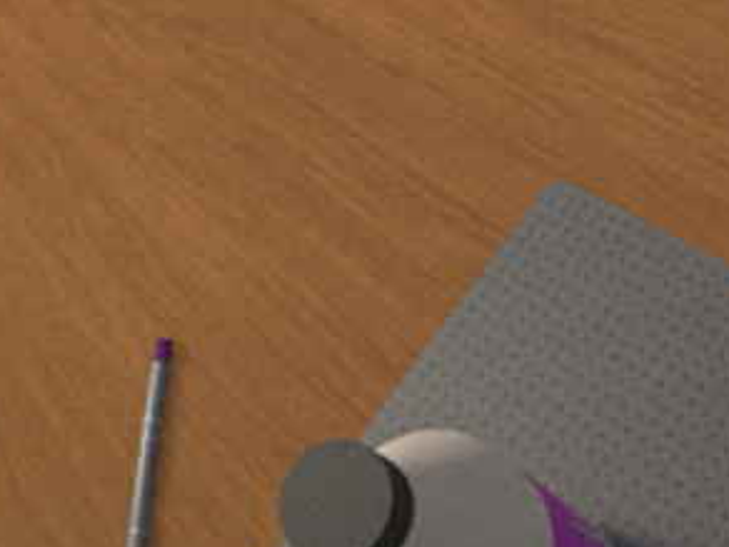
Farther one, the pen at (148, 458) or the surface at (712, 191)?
The pen at (148, 458) is further away.
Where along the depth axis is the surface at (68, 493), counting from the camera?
I'd estimate 48 centimeters.
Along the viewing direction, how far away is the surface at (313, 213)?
About 49 centimeters.
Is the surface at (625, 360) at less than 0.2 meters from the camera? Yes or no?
no
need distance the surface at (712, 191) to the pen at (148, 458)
My estimate is 31 centimeters.
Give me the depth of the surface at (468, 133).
Around 46 centimeters.
